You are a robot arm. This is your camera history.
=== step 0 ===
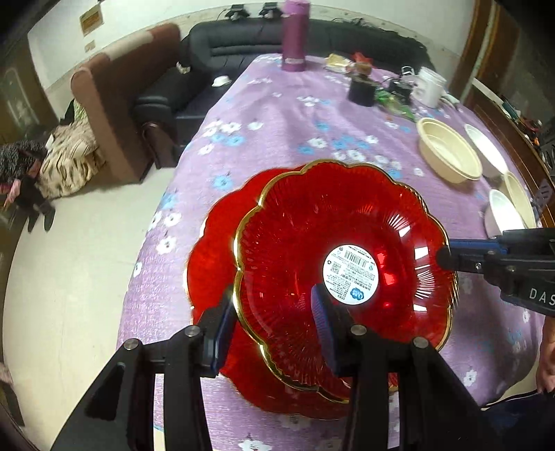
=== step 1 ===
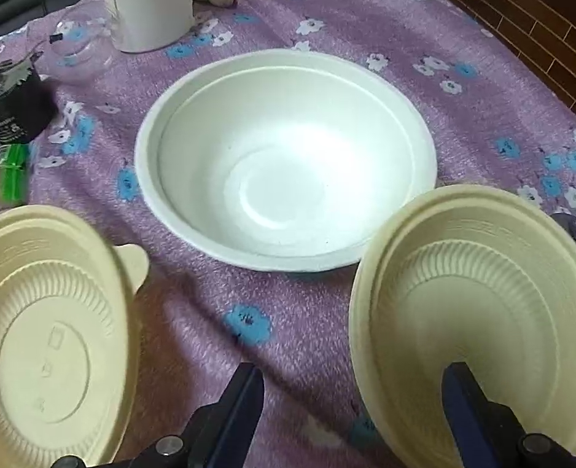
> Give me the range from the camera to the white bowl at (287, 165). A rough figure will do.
About 24 cm
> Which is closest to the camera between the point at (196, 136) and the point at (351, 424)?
The point at (351, 424)
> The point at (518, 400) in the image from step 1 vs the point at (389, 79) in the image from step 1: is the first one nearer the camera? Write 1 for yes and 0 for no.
1
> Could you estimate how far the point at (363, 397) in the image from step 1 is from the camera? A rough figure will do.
About 12 cm
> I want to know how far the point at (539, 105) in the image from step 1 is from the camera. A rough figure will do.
About 27 cm
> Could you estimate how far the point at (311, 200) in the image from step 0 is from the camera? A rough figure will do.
About 15 cm
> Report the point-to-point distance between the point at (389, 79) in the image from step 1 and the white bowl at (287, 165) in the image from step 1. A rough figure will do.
About 12 cm
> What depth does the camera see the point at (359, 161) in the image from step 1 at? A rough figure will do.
About 22 cm
